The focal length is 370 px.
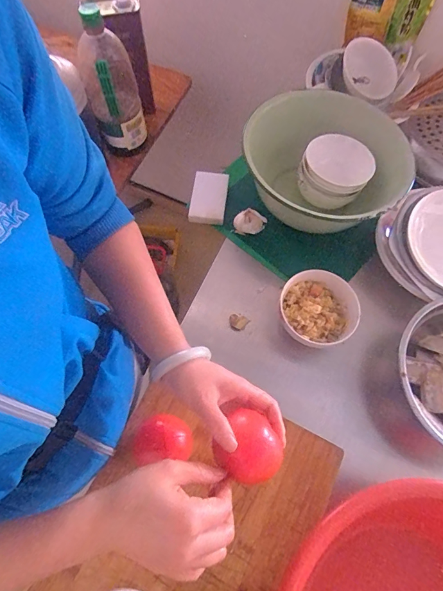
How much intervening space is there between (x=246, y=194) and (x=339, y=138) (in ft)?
0.60

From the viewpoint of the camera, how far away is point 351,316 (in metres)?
0.56

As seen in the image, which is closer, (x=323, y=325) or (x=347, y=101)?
(x=323, y=325)

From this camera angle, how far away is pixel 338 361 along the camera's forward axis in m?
0.67

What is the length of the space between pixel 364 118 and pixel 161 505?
0.64 metres

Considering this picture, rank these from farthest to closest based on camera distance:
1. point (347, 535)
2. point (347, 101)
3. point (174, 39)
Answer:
1. point (174, 39)
2. point (347, 101)
3. point (347, 535)

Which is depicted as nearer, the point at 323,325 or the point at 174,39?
the point at 323,325

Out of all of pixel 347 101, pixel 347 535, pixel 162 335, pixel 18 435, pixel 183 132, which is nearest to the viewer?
pixel 18 435

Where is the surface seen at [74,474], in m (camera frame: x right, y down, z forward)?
(-0.155, 0.188, 0.386)

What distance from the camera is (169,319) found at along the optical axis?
38.4 centimetres

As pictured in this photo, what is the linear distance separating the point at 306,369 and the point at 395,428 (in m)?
0.17

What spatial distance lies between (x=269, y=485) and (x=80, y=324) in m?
0.32

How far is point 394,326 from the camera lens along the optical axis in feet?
2.04

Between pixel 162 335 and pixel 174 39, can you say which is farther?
pixel 174 39

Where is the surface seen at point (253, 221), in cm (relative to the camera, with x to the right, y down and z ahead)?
(5.2, -12.2, 61.3)

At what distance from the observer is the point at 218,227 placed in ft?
2.11

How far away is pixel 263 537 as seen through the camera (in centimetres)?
44.9

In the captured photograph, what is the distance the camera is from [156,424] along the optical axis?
450 millimetres

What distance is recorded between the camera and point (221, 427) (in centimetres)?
32.8

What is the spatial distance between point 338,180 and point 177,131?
0.76 metres

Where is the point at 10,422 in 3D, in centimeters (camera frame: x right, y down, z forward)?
(-14.1, 8.5, 24.6)

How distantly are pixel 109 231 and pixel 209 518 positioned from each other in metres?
0.28

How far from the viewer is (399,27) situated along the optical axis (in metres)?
0.71
